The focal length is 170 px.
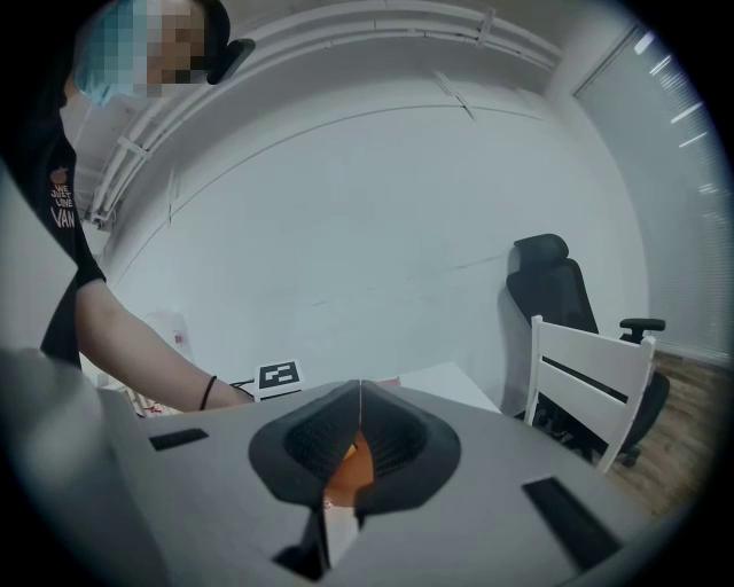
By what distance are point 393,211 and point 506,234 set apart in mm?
607

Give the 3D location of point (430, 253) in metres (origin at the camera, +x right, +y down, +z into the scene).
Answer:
(0.303, -0.185, 0.775)

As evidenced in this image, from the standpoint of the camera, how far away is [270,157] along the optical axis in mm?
839

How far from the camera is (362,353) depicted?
0.809m

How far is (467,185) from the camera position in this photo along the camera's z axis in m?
0.749

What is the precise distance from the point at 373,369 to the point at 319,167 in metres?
1.101

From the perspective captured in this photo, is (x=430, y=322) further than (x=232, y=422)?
Yes

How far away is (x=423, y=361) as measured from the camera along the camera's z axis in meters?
0.784

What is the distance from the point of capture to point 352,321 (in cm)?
81.1

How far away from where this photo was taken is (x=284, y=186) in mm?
830

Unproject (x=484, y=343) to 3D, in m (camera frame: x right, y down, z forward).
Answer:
(0.596, 0.252, 0.757)

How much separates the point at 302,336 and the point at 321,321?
13.4cm

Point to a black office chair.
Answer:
[555,287]

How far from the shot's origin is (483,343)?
75.8 centimetres

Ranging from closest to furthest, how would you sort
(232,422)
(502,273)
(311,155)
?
1. (232,422)
2. (502,273)
3. (311,155)

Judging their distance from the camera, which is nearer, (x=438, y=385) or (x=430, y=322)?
(x=438, y=385)

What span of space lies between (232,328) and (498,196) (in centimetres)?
169.1

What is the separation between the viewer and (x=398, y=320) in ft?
2.601
